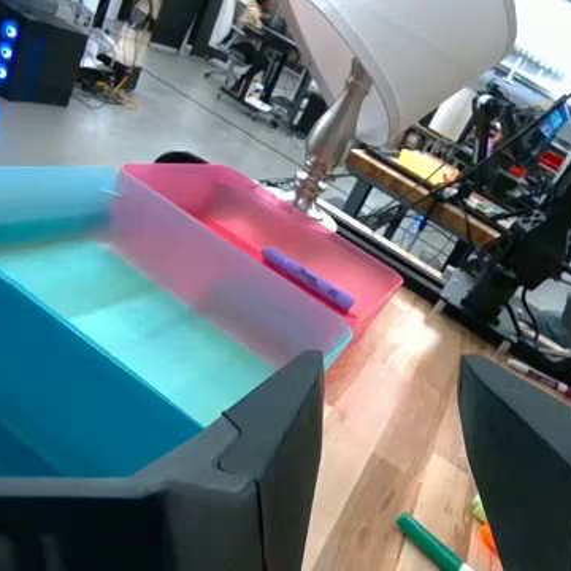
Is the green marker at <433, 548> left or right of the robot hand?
right
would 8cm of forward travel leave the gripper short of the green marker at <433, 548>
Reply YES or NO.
YES
